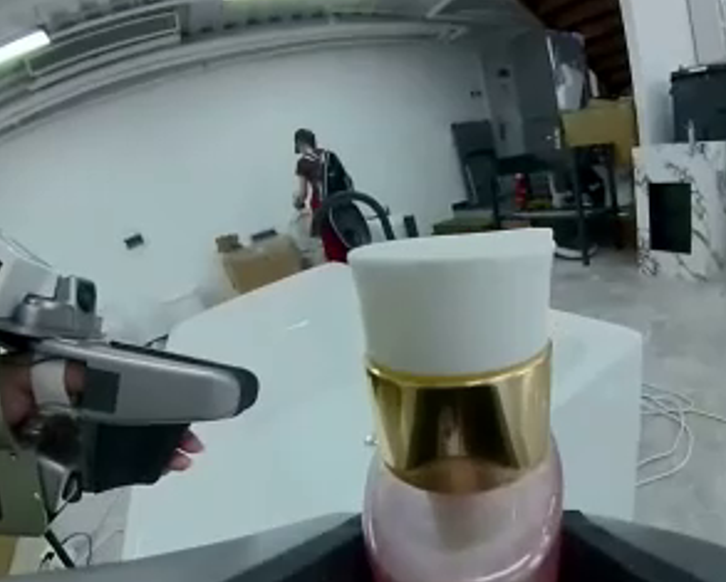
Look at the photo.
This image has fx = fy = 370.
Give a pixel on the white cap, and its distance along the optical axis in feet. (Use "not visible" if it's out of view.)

(449, 300), 0.2 ft

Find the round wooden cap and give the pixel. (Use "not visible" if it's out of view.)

not visible

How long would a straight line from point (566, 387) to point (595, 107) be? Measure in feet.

I'd say 9.7 ft.

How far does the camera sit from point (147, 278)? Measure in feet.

Around 11.9 ft.

